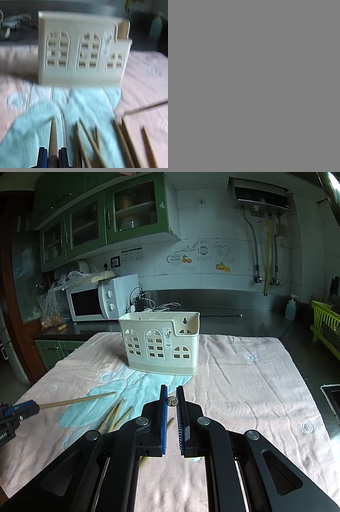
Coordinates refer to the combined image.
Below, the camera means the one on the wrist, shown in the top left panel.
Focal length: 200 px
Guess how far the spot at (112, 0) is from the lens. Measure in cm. 114.4
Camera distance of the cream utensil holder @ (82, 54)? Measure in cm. 38.1
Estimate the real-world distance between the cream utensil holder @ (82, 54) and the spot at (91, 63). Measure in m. 0.029
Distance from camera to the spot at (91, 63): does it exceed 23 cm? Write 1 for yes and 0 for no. 1
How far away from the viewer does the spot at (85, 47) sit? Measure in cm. 37.2
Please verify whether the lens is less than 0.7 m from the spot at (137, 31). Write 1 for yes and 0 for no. 0
